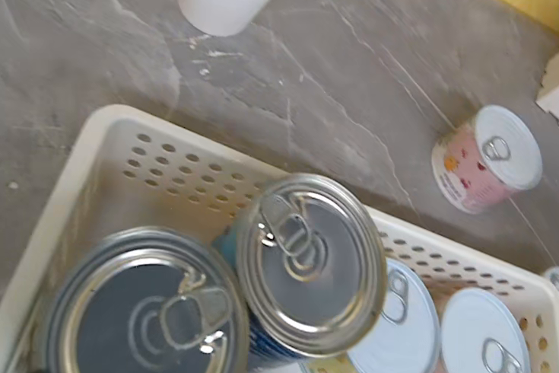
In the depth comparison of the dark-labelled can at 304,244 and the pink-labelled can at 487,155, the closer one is the dark-labelled can.
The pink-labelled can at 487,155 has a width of 0.10 m.
